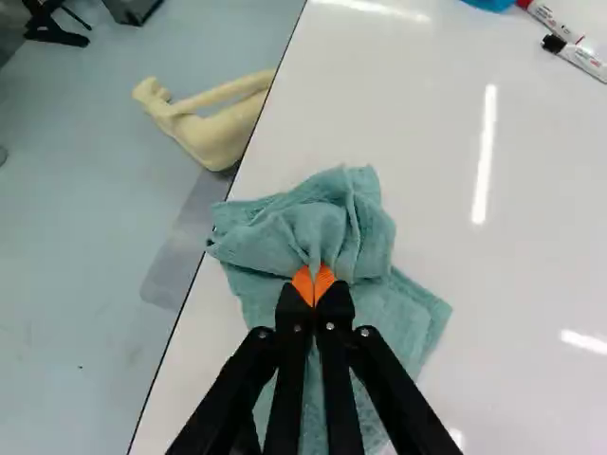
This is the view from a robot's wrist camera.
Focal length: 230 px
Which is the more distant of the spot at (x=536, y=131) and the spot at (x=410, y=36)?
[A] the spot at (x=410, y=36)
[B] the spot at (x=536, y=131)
A
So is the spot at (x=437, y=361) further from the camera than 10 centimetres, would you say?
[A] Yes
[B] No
A
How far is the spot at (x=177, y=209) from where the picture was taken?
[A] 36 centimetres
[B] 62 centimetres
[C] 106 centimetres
C
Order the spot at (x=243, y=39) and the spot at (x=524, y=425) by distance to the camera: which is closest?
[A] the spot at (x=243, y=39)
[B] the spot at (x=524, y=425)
B
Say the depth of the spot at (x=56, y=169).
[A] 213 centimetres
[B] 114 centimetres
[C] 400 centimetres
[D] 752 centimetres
B
